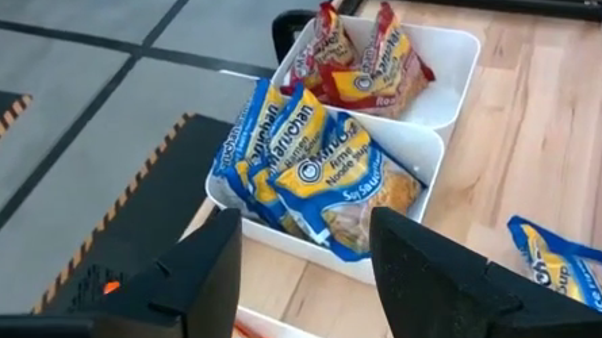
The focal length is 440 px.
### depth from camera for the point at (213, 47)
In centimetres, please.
about 204.8 centimetres

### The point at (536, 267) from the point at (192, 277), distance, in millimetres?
about 346 millimetres

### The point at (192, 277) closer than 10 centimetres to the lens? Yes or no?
yes

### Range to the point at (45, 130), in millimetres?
about 1906 millimetres

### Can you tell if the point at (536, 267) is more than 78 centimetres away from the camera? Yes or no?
no

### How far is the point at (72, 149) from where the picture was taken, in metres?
about 1.809 metres

